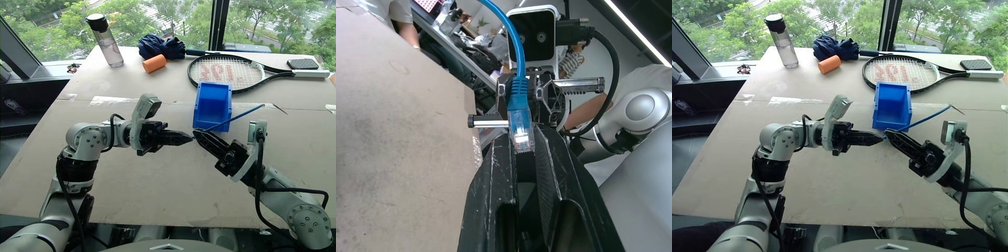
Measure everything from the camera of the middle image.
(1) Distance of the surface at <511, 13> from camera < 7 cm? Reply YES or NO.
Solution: NO
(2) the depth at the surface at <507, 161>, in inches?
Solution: 2.8 in
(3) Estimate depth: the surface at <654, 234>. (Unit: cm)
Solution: 19.7 cm
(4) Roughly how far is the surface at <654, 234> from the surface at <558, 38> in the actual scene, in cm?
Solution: 20.5 cm
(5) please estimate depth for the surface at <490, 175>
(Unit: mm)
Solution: 66 mm
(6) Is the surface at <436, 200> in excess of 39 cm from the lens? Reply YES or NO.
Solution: NO
